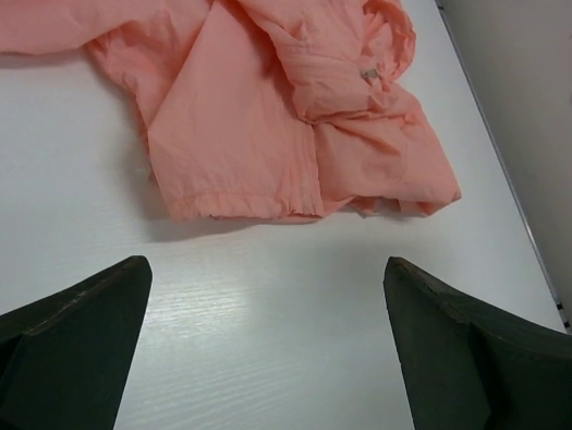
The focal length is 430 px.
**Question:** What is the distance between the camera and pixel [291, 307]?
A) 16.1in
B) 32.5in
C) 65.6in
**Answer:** A

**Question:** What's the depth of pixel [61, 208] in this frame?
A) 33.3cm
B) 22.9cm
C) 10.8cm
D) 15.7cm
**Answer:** A

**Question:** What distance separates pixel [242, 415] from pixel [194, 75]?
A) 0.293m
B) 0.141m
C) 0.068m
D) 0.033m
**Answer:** A

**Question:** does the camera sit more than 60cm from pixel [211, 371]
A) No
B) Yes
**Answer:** A

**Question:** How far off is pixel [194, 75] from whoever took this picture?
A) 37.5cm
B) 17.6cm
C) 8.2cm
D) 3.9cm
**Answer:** A

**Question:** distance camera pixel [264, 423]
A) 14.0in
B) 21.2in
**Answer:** A

